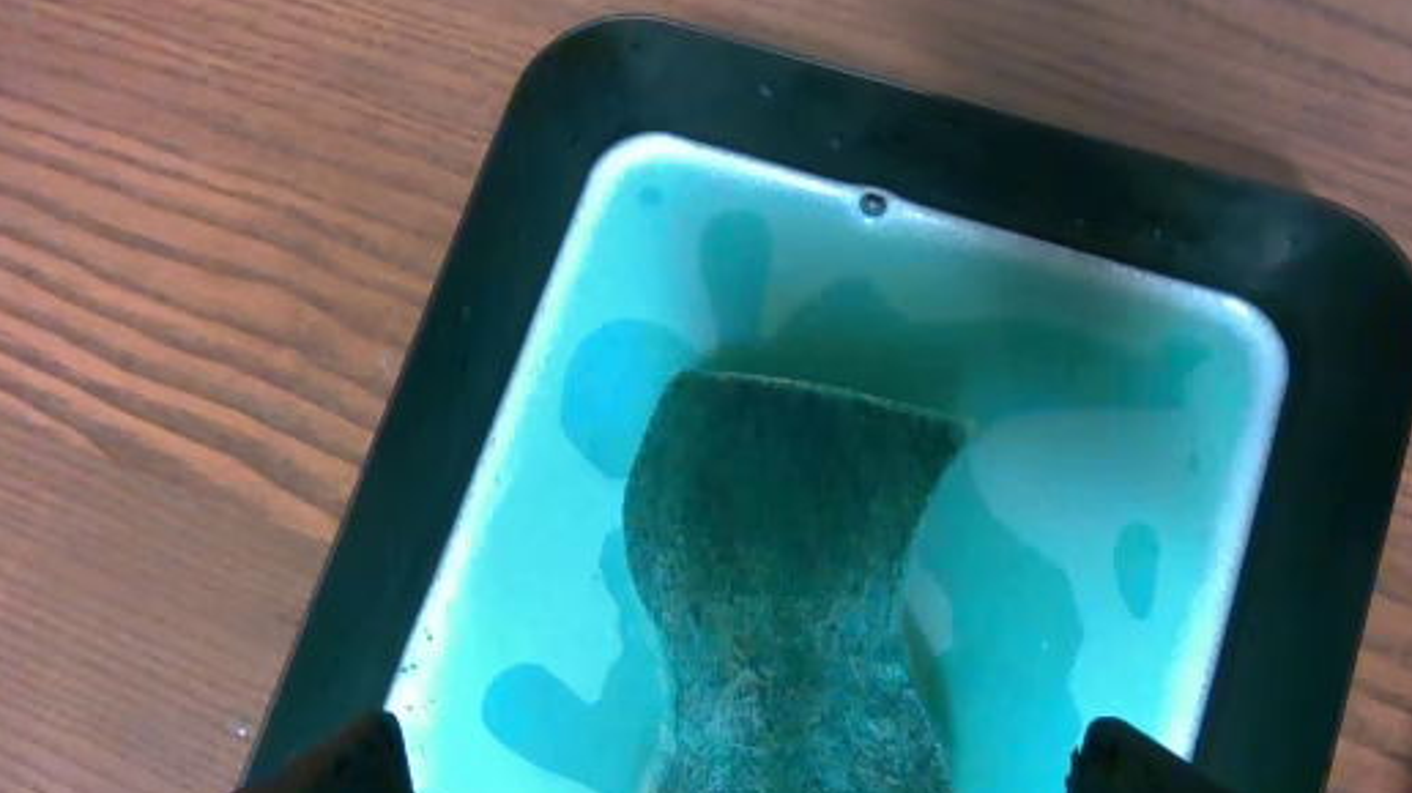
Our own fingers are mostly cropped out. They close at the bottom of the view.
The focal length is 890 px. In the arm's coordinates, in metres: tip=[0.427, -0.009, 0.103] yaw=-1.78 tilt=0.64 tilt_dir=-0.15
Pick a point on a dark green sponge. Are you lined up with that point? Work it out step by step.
Dark green sponge: pixel (789, 638)
Where the gripper would land if lowered straight down: (749, 698)
Gap right in the image ~ 0.007 m
Gap up in the image ~ 0.012 m
Image right, in the arm's axes = (cos(yaw), sin(yaw)) = (cos(-1.78), sin(-1.78)) = (-0.208, -0.978)
Image up, in the arm's axes = (-sin(yaw), cos(yaw)) = (0.978, -0.208)
Move = gap right * image right + gap up * image up = 0.007 * (-0.208, -0.978) + 0.012 * (0.978, -0.208) = (0.010, -0.009) m
Goal = tip + move = (0.427, -0.009) + (0.010, -0.009) = (0.437, -0.018) m
Length of the move = sqrt(0.010**2 + (-0.009)**2) = 0.013 m
Lined up (within 0.02 m)? 0.013 < 0.02, so yes
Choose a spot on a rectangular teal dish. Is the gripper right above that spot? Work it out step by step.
Rectangular teal dish: pixel (543, 340)
Where the gripper would land if lowered straight down: (749, 698)
Gap right in the image ~ -0.052 m
Gap up in the image ~ 0.080 m
Image right, in the arm's axes = (cos(yaw), sin(yaw)) = (cos(-1.78), sin(-1.78)) = (-0.208, -0.978)
Image up, in the arm's axes = (-sin(yaw), cos(yaw)) = (0.978, -0.208)
Move = gap right * image right + gap up * image up = -0.052 * (-0.208, -0.978) + 0.080 * (0.978, -0.208) = (0.089, 0.034) m
Goal = tip + move = (0.427, -0.009) + (0.089, 0.034) = (0.516, 0.025) m
Length of the move = sqrt(0.089**2 + 0.034**2) = 0.095 m
Lined up (within 0.02 m)? 0.095 >= 0.02, so no
